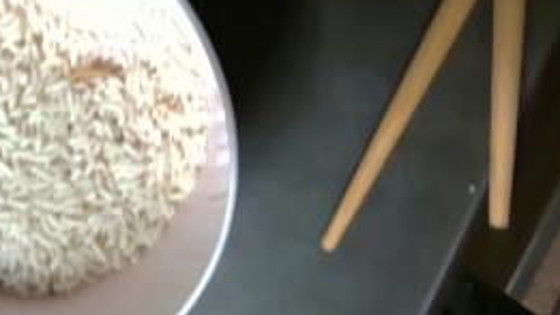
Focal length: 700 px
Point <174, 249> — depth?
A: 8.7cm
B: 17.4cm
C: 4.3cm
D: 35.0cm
B
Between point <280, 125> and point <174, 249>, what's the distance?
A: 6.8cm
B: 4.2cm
B
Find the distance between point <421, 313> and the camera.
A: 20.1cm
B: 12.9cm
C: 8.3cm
A
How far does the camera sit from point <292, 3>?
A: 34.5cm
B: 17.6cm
B
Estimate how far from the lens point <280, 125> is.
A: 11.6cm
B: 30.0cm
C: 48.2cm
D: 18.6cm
D
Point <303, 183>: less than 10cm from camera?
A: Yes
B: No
B
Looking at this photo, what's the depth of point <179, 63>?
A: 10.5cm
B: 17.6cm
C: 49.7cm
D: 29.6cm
B
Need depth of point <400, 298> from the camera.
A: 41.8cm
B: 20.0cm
B
